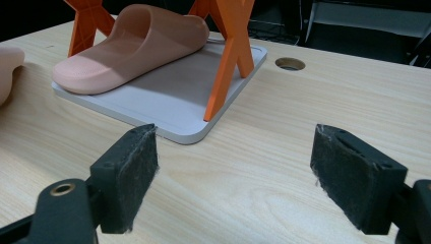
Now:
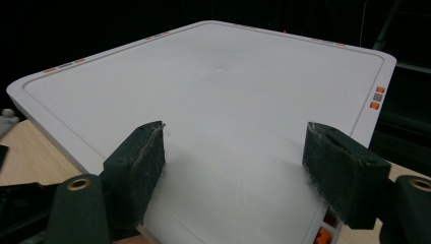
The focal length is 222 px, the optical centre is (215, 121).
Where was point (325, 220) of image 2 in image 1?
on the gripper
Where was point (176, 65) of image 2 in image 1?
out of view
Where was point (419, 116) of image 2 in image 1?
[343, 50]
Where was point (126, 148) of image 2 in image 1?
on the gripper
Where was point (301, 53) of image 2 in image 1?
out of view
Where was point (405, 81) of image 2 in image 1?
[334, 28]
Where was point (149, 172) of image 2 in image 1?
on the gripper
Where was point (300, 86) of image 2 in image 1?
out of view
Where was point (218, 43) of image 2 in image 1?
out of view
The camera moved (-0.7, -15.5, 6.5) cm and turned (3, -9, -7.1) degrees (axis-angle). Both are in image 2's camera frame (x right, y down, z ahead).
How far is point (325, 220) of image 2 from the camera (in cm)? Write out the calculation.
Match in image 1: it moves with the camera, so can't triangulate
Depth by eye ≈ 8.2 cm
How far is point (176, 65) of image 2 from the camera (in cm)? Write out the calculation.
Match in image 1: out of view, so can't triangulate
Depth by eye ≈ 21.2 cm
